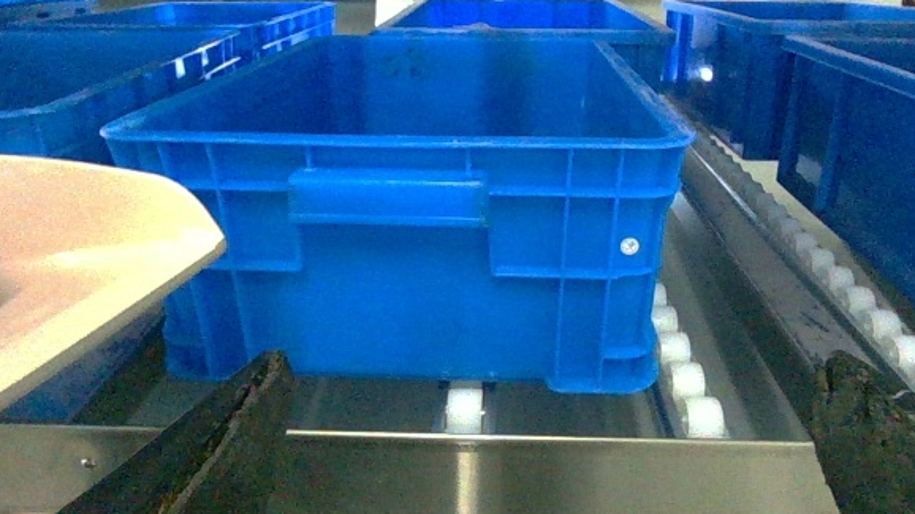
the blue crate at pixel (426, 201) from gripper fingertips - 22.9 centimeters
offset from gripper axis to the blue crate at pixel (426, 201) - left by 4.2 centimeters, then down by 7.8 centimeters
